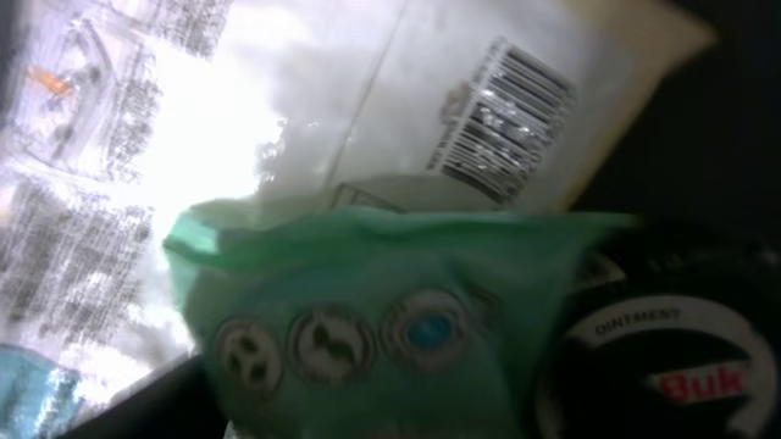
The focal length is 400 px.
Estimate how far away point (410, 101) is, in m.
0.07
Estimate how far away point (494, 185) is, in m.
0.08
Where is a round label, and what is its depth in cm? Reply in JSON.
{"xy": [332, 346], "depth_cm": 6.8}
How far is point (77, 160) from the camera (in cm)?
8.0
